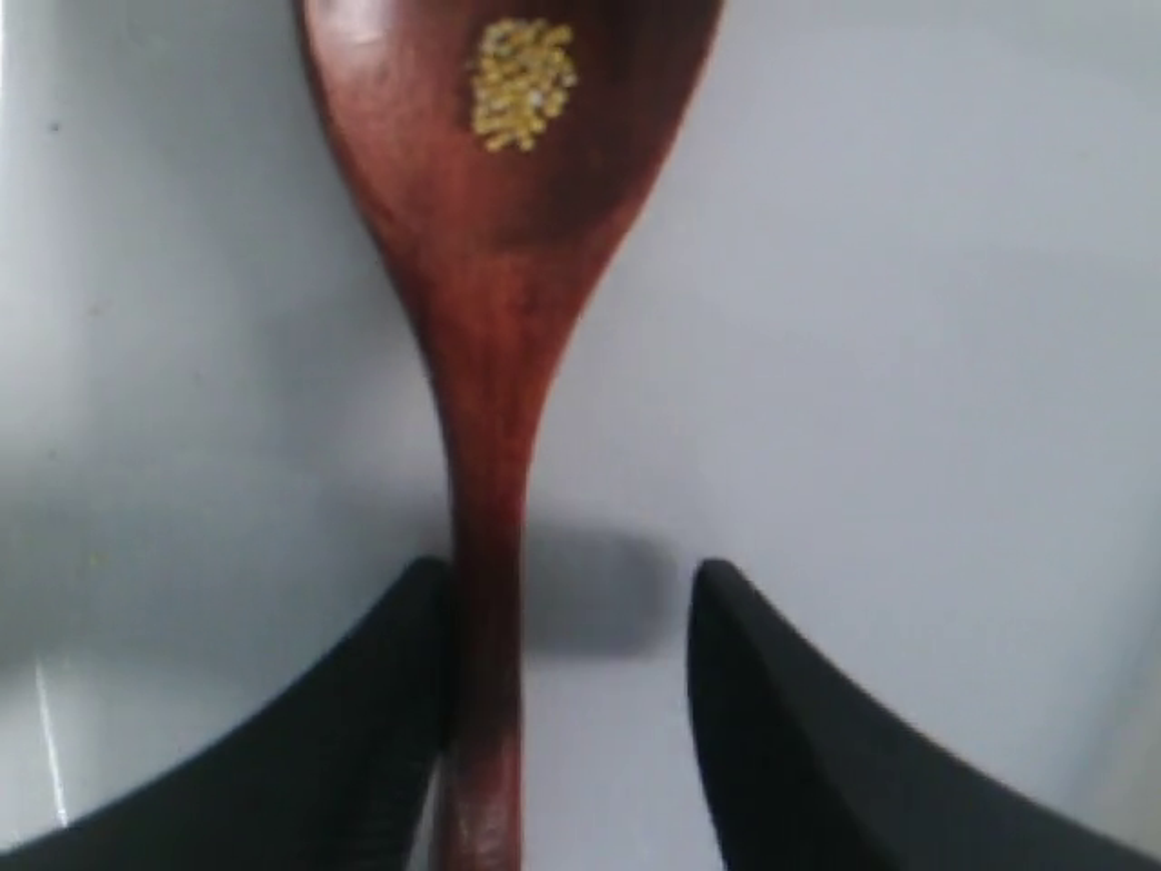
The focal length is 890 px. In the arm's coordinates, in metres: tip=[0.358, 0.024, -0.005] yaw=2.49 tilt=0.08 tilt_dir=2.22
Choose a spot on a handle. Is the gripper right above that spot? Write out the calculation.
Handle: at (487, 545)
Where the gripper would land: (569, 606)
Error right in the image ≈ -0.011 m
Error up in the image ≈ 0.021 m
Image right, in the arm's axes = (cos(yaw), sin(yaw)) = (cos(2.49), sin(2.49)) = (-0.795, 0.606)
Image up, in the arm's axes = (-sin(yaw), cos(yaw)) = (-0.606, -0.795)
Move = error right × image right + error up × image up = -0.011 × (-0.795, 0.606) + 0.021 × (-0.606, -0.795) = (-0.004, -0.023) m
Goal = tip + move = (0.358, 0.024) + (-0.004, -0.023) = (0.354, 0.001) m
Distance to move = √((-0.004)² + (-0.023)²) = 0.023 m
Lined up (within 0.02 m)? 0.023 ≥ 0.02, so no
